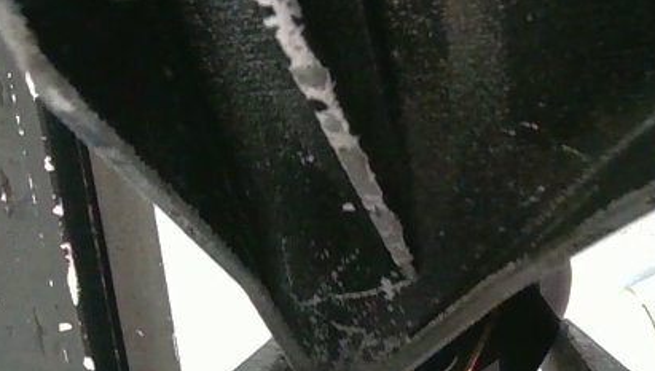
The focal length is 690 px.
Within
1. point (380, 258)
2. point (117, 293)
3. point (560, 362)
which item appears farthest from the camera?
point (117, 293)

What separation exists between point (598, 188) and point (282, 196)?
3.6 centimetres

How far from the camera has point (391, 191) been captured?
0.076 metres

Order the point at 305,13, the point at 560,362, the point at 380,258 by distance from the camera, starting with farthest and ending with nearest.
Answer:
1. the point at 560,362
2. the point at 380,258
3. the point at 305,13

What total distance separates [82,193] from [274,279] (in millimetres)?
211

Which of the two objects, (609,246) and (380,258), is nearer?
(380,258)

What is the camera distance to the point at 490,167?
0.071 m

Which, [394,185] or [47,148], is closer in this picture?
[394,185]

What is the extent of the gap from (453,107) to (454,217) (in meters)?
0.014

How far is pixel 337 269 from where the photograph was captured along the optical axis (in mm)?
87

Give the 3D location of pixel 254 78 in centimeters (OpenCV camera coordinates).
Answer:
(-0.7, -1.1, 7.3)

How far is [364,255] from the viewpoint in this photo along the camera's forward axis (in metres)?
0.084

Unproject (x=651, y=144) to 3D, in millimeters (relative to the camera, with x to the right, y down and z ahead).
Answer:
(29, -4, 60)

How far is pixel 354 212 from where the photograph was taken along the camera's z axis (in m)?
0.080

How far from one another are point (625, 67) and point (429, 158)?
0.073 ft

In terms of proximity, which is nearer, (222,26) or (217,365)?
(222,26)

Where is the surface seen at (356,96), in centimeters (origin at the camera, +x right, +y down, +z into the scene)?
(0.3, -0.8, 6.8)

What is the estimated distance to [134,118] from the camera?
7.1cm

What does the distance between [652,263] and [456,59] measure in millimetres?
238

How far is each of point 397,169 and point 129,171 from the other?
1.08 inches

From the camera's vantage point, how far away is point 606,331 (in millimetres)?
269

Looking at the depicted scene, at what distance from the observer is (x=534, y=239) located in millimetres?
73

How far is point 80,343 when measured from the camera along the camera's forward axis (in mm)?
286
